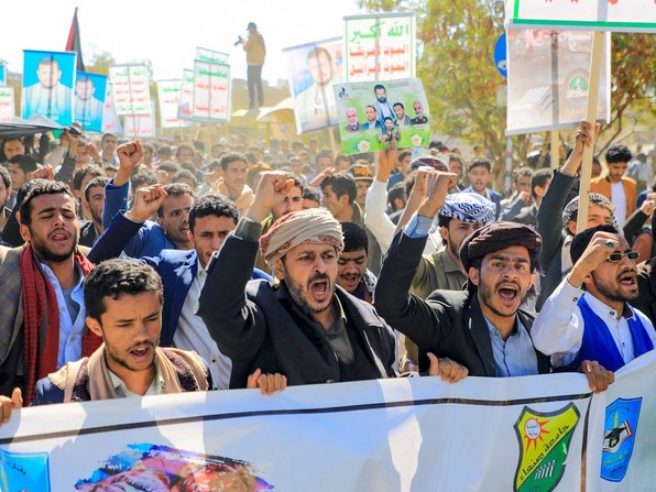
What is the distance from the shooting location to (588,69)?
250 inches

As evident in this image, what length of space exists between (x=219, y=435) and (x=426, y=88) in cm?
1521

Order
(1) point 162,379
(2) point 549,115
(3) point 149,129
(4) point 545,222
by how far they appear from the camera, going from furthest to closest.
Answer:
(3) point 149,129, (2) point 549,115, (4) point 545,222, (1) point 162,379

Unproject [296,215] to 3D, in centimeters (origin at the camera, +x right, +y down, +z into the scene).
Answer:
(-11, -11, 325)

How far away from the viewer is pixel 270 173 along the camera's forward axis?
3.13 m

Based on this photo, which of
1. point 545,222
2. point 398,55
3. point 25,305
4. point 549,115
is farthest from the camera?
point 398,55

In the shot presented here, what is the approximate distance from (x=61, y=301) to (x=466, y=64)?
13.6m

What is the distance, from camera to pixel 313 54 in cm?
1228

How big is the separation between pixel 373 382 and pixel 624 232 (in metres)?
4.49

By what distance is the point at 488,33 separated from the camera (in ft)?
53.0

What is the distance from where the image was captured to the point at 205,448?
288 cm

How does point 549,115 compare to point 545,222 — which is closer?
point 545,222

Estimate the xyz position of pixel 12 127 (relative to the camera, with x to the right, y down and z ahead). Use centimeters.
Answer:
(-319, -120, 925)

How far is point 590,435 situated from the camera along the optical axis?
3330mm

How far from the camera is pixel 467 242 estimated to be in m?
3.47

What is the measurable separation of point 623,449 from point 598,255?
815 mm

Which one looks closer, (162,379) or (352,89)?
(162,379)

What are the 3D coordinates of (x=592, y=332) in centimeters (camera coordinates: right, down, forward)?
(101, 33, 349)

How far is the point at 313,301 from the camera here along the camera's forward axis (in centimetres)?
320

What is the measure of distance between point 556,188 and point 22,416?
2.84m

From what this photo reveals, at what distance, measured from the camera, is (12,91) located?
1873 cm

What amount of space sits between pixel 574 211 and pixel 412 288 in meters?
1.26

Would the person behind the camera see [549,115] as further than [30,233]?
Yes
